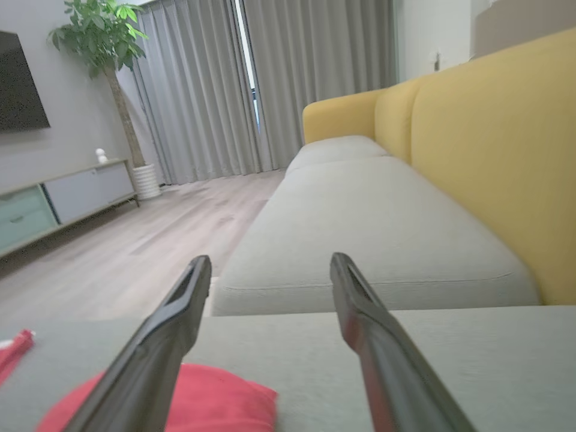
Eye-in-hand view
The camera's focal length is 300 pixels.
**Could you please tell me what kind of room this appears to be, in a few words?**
A living room

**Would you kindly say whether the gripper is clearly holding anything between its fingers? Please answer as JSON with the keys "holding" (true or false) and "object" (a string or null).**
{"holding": false, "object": null}

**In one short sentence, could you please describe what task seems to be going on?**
The gripper seems to be approaching a red item on the grey sofa, perhaps to pick it up.

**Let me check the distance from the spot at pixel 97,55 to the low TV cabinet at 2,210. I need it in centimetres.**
Roughly 185.8 cm in a straight line.

